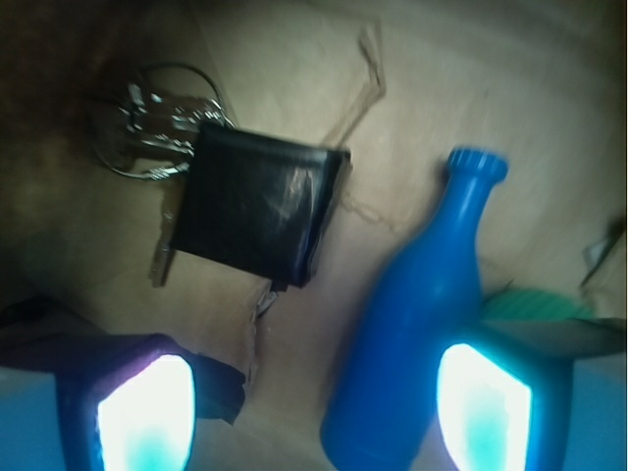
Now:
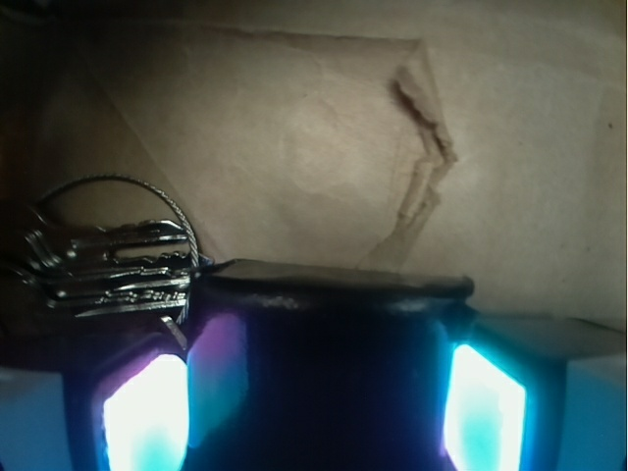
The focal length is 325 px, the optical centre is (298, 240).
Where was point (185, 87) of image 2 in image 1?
[241, 16]
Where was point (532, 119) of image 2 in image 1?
[434, 77]
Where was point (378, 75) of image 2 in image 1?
[352, 34]
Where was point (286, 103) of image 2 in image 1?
[297, 39]
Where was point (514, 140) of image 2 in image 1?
[421, 88]
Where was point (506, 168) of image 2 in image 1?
[412, 103]
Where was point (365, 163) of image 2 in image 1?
[333, 83]
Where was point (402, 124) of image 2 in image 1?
[360, 65]
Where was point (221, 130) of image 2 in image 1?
[256, 46]
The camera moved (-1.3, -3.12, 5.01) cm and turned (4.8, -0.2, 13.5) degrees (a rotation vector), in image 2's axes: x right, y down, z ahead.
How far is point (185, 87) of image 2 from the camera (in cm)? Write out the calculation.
Same point in image 1: (241, 16)
Lens distortion: too large to triangulate
Estimated depth: about 7.0 cm
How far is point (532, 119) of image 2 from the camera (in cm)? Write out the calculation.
Same point in image 1: (434, 77)
Lens distortion: too large to triangulate
Estimated depth: about 6.0 cm
